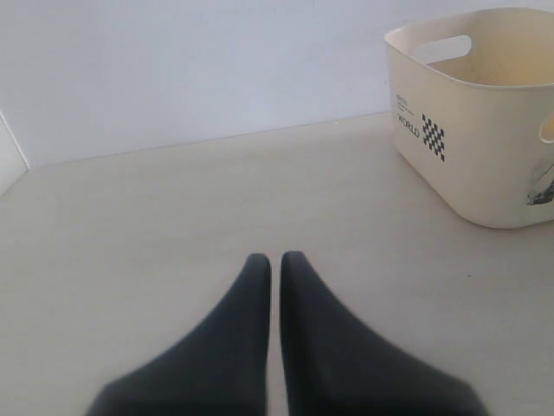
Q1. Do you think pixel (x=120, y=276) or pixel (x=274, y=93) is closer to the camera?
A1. pixel (x=120, y=276)

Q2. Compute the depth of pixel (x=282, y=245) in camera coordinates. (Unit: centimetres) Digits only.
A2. 44.6

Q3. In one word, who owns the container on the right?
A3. Unknown

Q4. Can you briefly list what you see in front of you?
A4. A cream basket, a pale tabletop, a light wall and dark gripper fingers

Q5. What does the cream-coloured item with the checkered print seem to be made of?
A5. Plastic

